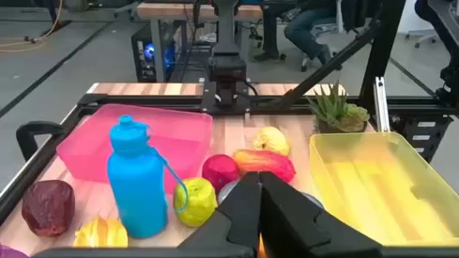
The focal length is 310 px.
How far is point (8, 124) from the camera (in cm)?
219.5
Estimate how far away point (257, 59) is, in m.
3.258
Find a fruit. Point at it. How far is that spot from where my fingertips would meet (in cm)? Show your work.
Where the fingertips would meet: pixel (263, 184), depth ≈ 11.0 cm
Fruit: pixel (48, 199), depth ≈ 45.0 cm
Forward = object depth - fingertip depth = 45.0 - 11.0 = 34.0 cm
Right of the fingertips ≈ -28.8 cm
Down from the fingertips ≈ 8.3 cm
Straight-line distance = √(forward² + right² + down²) = √(34.0² + (-28.8)² + 8.3²) = 45.3 cm
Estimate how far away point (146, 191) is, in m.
0.418
